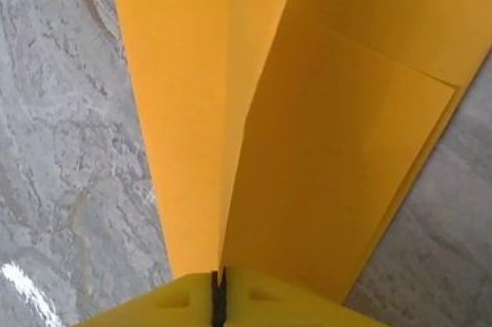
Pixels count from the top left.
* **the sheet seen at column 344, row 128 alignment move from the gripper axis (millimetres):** right: 23 / up: 26
